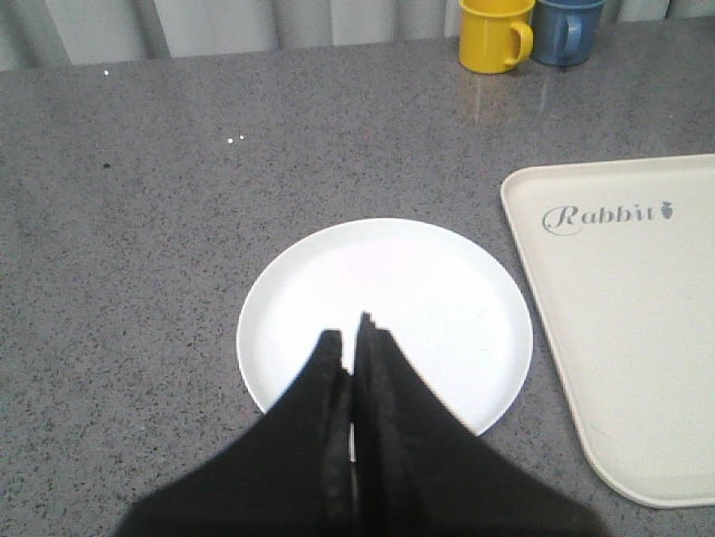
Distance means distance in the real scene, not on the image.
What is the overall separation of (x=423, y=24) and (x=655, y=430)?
520 mm

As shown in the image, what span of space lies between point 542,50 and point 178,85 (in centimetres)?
40.6

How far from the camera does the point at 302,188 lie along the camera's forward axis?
48.0 cm

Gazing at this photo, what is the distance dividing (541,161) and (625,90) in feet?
0.510

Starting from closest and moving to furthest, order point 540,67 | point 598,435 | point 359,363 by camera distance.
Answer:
point 359,363 < point 598,435 < point 540,67

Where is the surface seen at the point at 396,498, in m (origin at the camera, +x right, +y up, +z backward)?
(0.005, -0.031, -0.067)

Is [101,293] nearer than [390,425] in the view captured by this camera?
No

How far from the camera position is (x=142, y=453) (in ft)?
1.045

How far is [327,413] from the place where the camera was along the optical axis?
81 mm

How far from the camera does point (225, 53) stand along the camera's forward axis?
0.672m

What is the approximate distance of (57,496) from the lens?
30.5cm

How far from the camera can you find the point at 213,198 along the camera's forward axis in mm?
477

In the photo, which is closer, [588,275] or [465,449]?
[465,449]

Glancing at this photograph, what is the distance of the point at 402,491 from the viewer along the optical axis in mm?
65

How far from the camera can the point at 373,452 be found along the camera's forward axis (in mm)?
84

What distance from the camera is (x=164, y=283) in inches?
16.17

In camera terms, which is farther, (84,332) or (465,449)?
(84,332)

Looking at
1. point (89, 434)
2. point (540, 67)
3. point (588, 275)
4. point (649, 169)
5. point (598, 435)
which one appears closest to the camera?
point (598, 435)

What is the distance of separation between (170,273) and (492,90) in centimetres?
37.1

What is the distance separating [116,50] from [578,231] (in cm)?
56.4

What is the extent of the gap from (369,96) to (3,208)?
0.360m

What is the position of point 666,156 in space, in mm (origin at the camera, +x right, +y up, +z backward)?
(265, 75, -475)

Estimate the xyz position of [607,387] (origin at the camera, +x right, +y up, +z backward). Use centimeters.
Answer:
(14.6, -8.4, -32.3)
